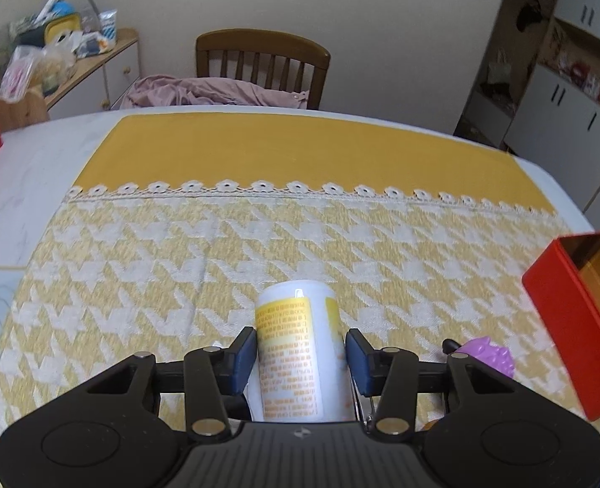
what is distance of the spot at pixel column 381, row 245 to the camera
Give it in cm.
27.5 cm
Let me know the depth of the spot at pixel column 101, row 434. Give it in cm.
4.7 cm
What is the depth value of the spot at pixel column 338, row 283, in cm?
24.2 cm
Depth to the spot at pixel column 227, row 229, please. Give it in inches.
10.3 in
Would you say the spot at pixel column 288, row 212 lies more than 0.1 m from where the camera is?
Yes
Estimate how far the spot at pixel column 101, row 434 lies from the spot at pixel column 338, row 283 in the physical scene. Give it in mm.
208 mm
